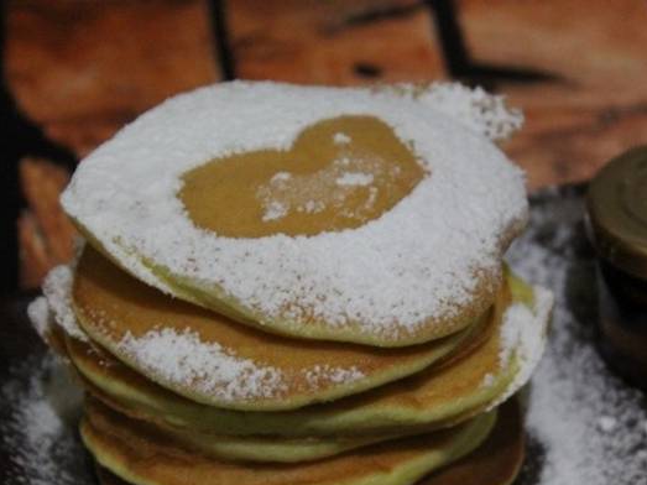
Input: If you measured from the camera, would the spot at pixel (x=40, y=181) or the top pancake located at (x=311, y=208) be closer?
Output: top pancake located at (x=311, y=208)
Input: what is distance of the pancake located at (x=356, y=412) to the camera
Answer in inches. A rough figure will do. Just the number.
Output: 15
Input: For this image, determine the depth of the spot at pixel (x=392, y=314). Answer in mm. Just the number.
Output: 388
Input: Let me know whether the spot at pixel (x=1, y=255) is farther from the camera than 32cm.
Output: Yes
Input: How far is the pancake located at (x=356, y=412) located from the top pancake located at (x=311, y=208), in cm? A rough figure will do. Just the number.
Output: 4
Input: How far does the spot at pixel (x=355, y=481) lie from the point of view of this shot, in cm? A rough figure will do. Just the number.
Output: 40
